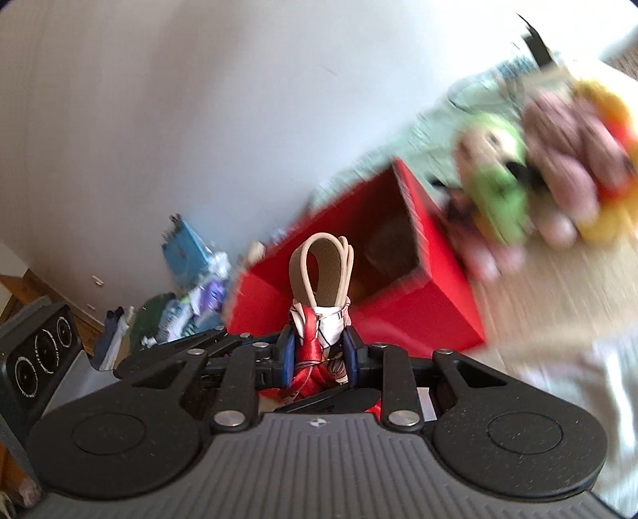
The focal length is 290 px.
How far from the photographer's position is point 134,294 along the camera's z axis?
1.47 metres

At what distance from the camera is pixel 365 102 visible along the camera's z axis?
64.6 cm

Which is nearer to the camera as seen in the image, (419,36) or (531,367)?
(531,367)

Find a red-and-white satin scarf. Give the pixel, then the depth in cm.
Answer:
[329, 327], 12.8 cm

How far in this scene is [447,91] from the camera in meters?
0.58

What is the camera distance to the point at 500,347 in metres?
0.23

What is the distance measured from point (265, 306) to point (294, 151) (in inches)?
18.61

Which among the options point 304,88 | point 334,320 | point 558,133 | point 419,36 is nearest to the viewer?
point 334,320

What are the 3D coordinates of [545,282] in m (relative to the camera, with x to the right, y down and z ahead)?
(0.222, 0.023, 0.231)

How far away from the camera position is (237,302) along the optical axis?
430 millimetres

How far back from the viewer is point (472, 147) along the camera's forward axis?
24.6 cm

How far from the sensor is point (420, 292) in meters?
0.21

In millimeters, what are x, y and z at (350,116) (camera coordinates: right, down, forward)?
(77, -350, 681)

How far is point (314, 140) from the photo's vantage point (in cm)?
74.3

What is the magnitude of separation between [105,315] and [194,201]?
5.165 feet

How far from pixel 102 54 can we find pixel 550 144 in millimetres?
1061

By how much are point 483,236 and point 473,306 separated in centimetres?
7.2

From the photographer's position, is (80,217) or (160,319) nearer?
(160,319)
